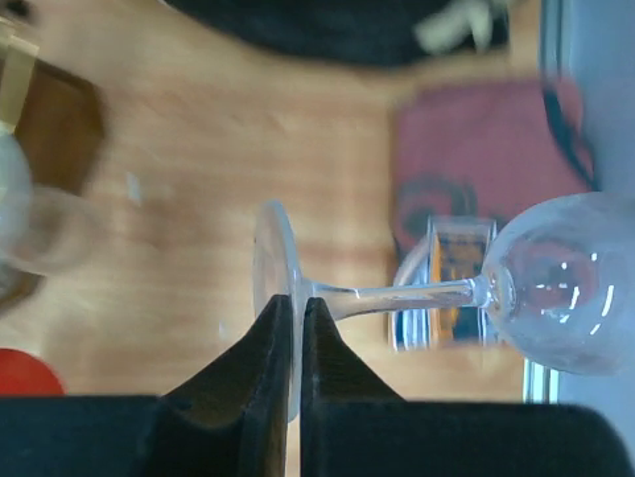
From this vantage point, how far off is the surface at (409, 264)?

Roughly 17.9 inches.

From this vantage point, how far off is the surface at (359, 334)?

Roughly 18.5 inches.

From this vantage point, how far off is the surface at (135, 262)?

Roughly 17.3 inches.

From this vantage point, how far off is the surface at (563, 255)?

Roughly 6.7 inches.

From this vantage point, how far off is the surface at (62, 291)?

Roughly 16.8 inches.

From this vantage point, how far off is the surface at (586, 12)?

Roughly 20.3 inches.

